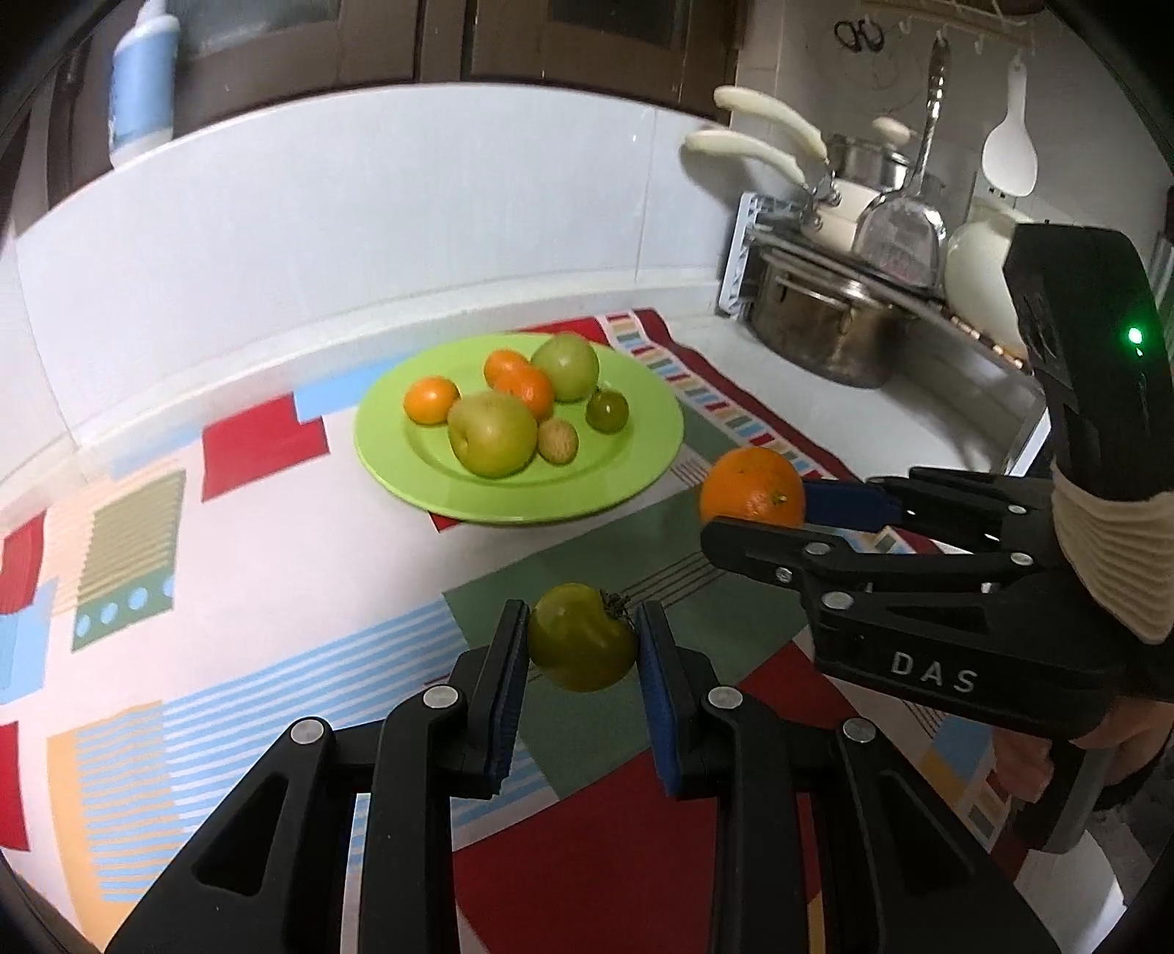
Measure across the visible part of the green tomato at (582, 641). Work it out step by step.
Real span ≈ 2.9 cm
Edge pixels: (582, 584), (582, 693)
Span in pixels = 693 - 584 = 109 px
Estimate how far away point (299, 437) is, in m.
0.280
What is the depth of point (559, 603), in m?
0.112
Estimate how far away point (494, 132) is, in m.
0.272
